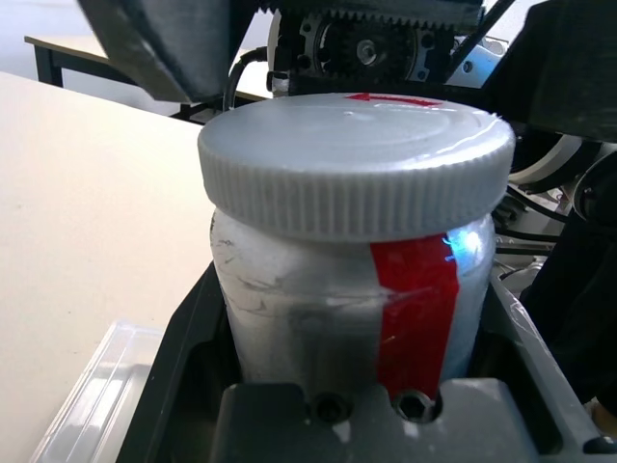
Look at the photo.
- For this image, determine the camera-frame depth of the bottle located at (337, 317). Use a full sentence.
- The distance from the camera to the bottle located at (337, 317) is 0.066 meters.
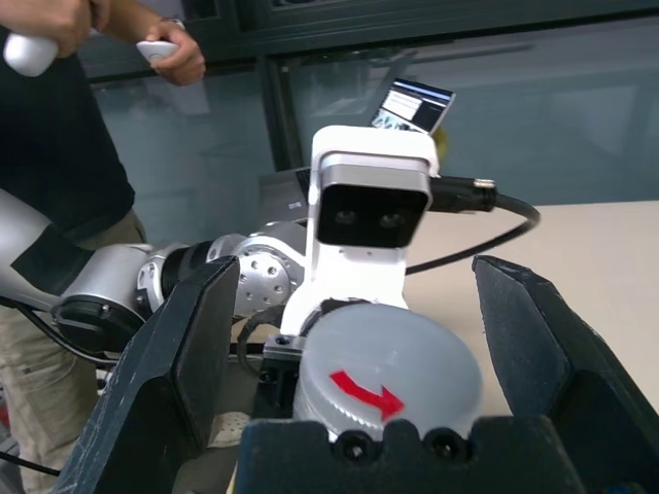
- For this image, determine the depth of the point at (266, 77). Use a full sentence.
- The distance from the camera to the point at (266, 77) is 0.848 meters.
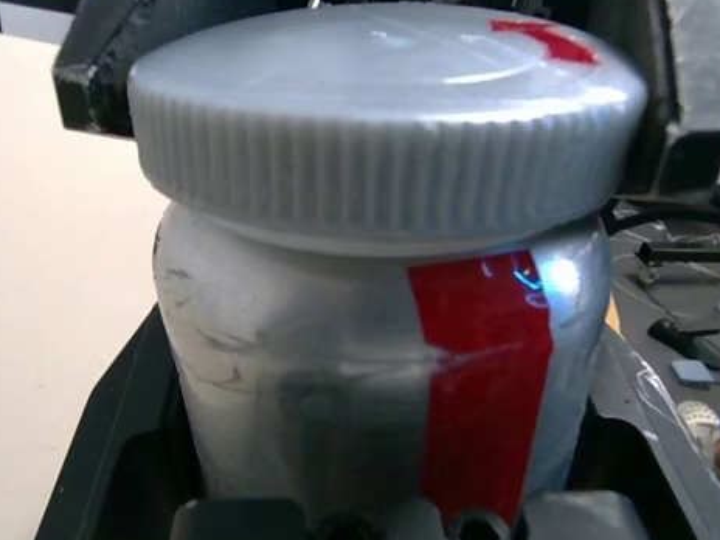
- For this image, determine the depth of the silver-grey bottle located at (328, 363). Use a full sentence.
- The distance from the camera to the silver-grey bottle located at (328, 363) is 0.066 meters.
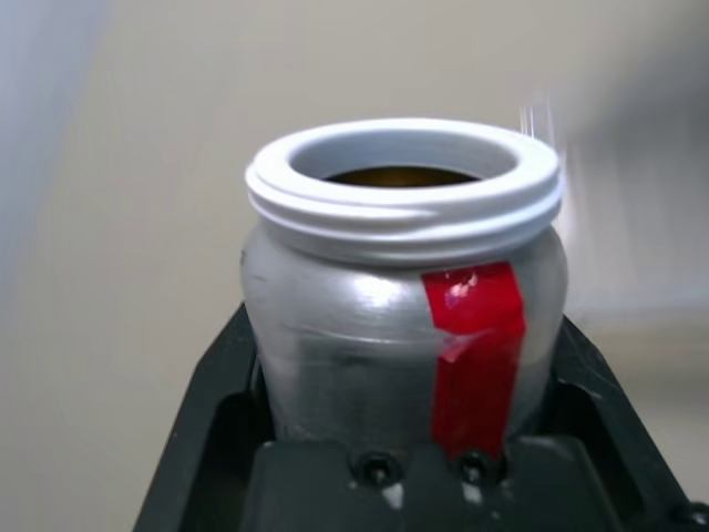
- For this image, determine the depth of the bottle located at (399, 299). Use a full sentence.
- The distance from the camera to the bottle located at (399, 299) is 0.062 meters.
